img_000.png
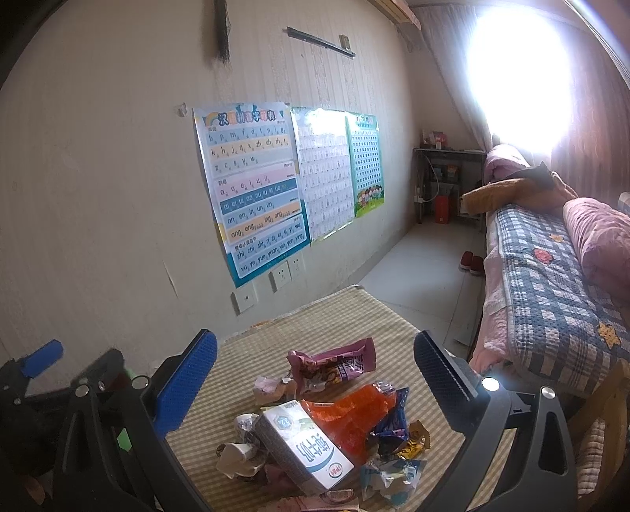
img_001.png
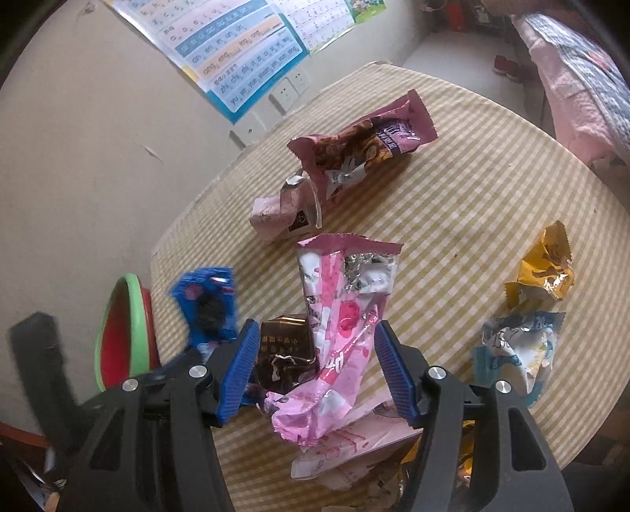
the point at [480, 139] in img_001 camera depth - 178 mm
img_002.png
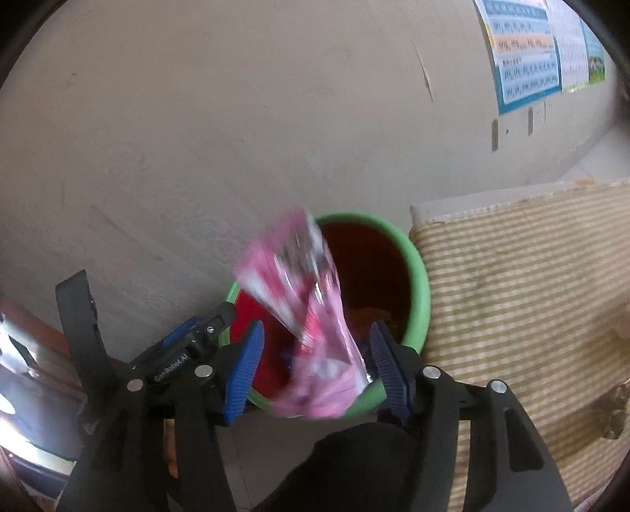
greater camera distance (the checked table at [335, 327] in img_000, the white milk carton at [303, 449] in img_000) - the checked table
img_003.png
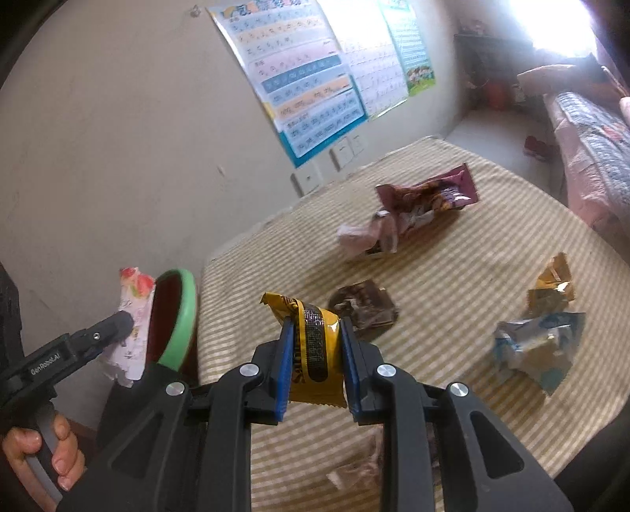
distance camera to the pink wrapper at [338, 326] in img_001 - 146 mm
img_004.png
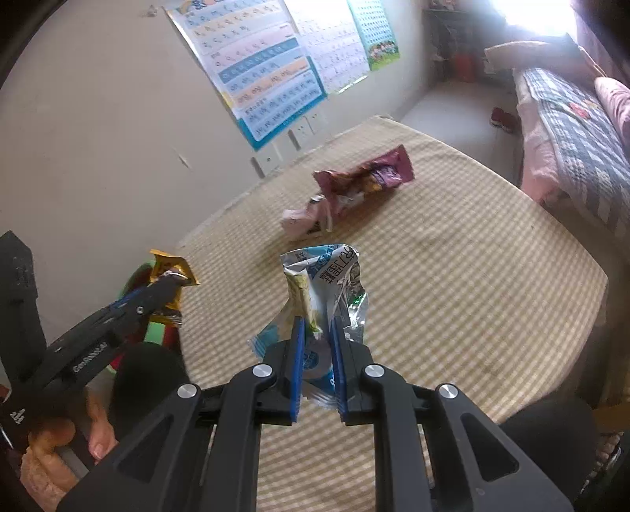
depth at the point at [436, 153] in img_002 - 411 mm
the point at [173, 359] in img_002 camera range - 133 mm
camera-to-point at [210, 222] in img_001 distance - 309 mm
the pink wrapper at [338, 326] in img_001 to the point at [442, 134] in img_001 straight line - 217 mm
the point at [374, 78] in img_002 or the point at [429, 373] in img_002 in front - the point at [429, 373] in img_002
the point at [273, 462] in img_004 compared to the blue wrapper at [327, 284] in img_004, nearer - the blue wrapper at [327, 284] in img_004
